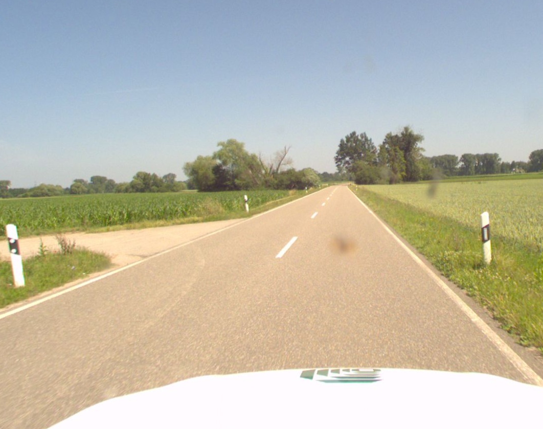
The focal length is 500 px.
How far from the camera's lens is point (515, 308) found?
17.2 feet

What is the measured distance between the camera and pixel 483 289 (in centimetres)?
616

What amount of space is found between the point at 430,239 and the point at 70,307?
7668 millimetres

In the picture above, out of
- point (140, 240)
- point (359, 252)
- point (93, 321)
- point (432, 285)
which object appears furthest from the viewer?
point (140, 240)

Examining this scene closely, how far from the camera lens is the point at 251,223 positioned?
64.5 feet

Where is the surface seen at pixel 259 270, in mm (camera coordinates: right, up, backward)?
(-163, -959, -8948)

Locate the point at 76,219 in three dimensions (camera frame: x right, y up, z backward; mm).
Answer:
(-11168, -165, -30913)

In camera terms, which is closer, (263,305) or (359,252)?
(263,305)

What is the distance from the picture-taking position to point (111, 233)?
64.8 ft

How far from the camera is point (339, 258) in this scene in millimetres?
9813

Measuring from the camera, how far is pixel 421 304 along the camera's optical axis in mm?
5902

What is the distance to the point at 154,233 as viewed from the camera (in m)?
17.9

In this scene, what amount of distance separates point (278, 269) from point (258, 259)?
130 cm

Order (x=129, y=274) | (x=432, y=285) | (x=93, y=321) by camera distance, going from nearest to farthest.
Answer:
(x=93, y=321) → (x=432, y=285) → (x=129, y=274)

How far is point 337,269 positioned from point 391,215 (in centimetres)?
1135

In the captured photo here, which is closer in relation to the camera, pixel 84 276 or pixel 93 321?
pixel 93 321

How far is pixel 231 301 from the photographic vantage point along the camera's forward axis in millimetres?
6635

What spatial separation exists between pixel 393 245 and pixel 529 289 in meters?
5.52

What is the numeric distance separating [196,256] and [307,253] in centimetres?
236

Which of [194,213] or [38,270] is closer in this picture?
[38,270]

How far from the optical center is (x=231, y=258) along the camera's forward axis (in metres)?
10.4

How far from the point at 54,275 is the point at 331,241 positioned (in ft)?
21.2

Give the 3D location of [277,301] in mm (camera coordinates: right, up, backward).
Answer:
(116, -1097, -6522)
